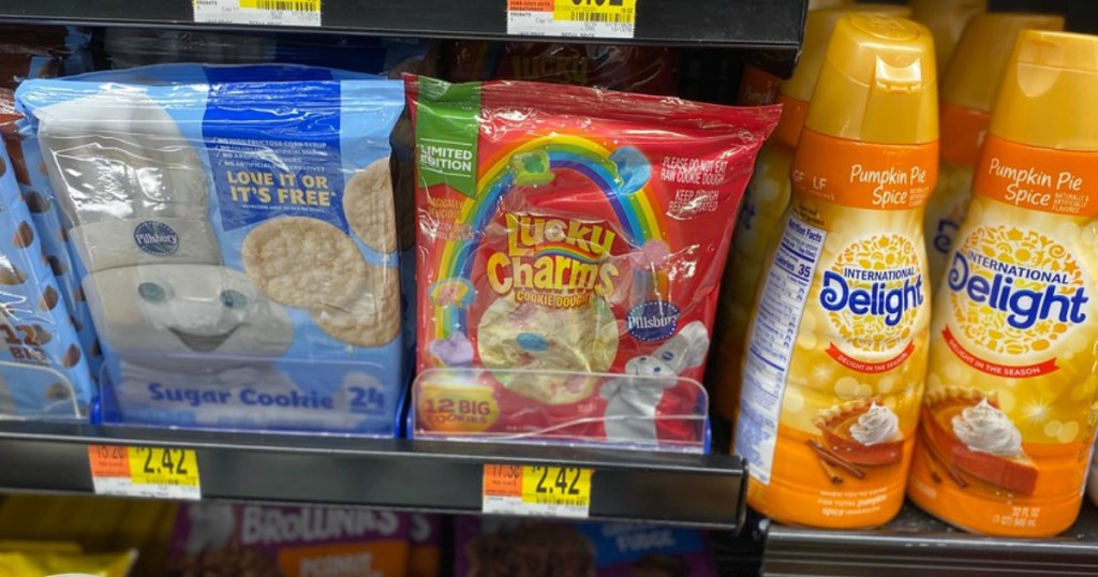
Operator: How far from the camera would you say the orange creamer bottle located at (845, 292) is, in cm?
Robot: 61.7 centimetres.
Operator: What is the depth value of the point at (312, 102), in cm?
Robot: 59.3 centimetres.
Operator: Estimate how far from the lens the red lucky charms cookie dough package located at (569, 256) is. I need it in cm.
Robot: 61.3 centimetres.
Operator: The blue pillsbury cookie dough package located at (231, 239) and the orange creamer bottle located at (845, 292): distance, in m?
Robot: 0.297 metres.
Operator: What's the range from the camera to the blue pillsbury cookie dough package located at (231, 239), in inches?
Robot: 24.1 inches.
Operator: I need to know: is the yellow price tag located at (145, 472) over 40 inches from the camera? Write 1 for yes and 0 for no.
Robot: 0
